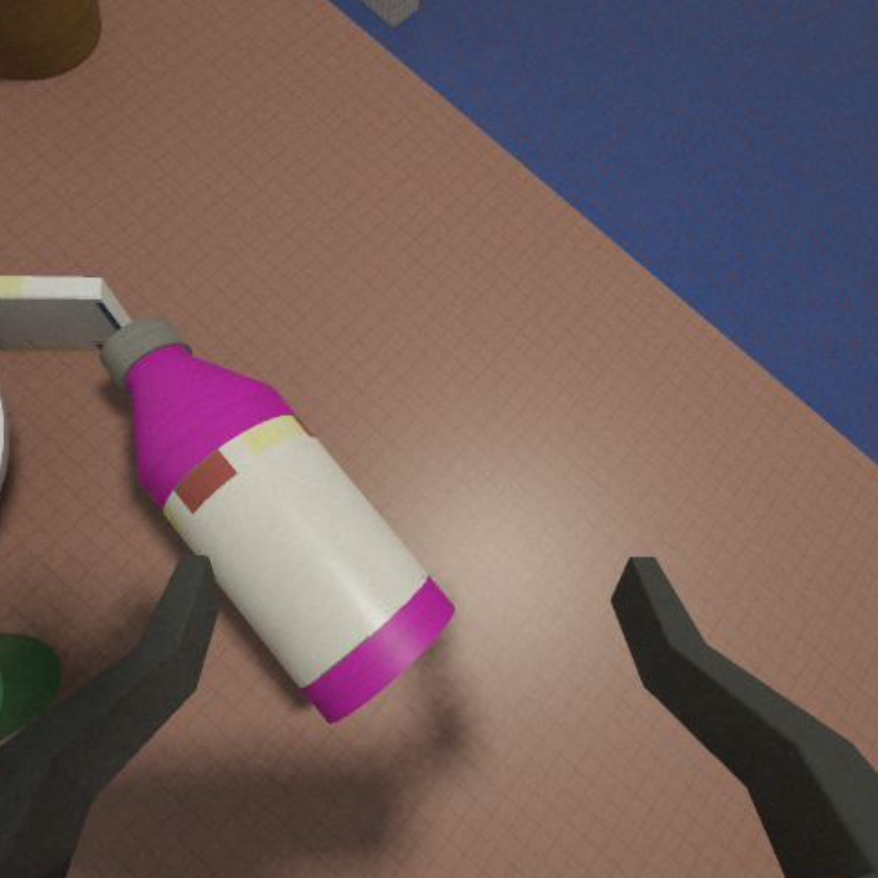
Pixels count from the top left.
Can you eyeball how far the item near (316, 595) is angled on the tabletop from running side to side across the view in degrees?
49
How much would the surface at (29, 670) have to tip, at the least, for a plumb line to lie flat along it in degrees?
3
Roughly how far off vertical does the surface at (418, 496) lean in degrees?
90
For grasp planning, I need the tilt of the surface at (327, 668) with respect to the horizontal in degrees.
36
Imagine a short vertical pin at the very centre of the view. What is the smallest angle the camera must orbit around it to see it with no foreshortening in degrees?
70
